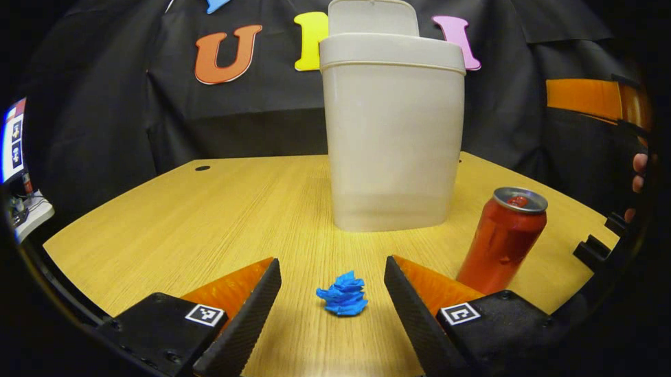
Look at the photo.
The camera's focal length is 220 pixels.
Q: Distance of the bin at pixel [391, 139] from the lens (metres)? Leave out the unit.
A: 0.247
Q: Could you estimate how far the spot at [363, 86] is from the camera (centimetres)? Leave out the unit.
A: 21.8
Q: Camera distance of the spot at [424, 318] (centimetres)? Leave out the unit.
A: 7.6
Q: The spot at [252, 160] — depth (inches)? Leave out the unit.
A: 27.4
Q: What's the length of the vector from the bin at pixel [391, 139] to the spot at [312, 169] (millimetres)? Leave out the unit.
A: 360
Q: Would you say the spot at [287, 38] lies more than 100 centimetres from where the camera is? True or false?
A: False.
